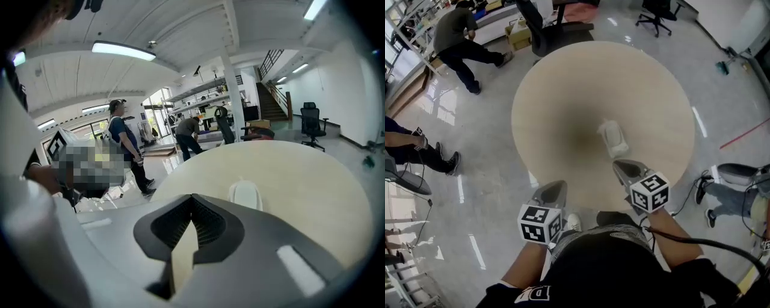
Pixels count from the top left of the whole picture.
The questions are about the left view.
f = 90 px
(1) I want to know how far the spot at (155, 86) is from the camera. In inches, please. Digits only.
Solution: 125.5
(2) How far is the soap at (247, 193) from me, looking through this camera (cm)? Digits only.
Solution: 23.5
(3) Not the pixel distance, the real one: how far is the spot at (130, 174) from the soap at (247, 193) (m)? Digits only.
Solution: 3.518
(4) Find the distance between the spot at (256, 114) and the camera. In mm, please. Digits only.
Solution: 3435
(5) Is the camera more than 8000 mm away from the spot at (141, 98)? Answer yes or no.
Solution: No
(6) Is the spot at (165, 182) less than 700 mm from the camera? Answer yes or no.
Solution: Yes
